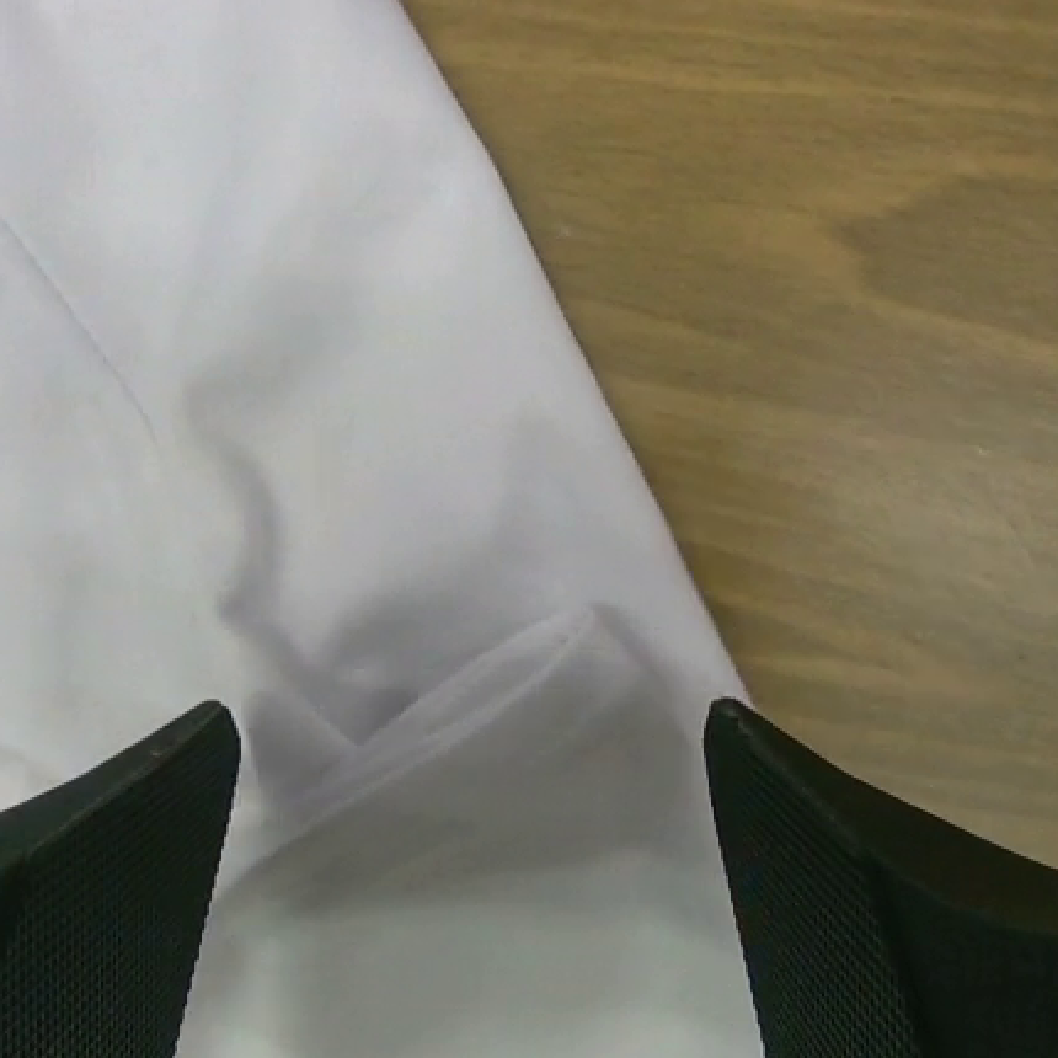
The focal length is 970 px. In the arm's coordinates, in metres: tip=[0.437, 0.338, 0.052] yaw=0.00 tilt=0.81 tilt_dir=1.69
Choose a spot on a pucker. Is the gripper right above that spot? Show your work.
Pucker: at (355, 672)
Where the gripper would land: (479, 705)
Gap right in the picture ≈ -0.025 m
Gap up in the picture ≈ 0.003 m
Picture right, in the arm's axes = (cos(yaw), sin(yaw)) = (cos(0.00), sin(0.00)) = (1.000, 0.000)
Picture up, in the arm's axes = (-sin(yaw), cos(yaw)) = (0.000, 1.000)
Move = gap right × picture right + gap up × picture up = -0.025 × (1.000, 0.000) + 0.003 × (0.000, 1.000) = (-0.025, 0.003) m
Goal = tip + move = (0.437, 0.338) + (-0.025, 0.003) = (0.412, 0.341) m
Distance to move = √((-0.025)² + 0.003²) = 0.025 m
Lined up (within 0.02 m)? 0.025 ≥ 0.02, so no
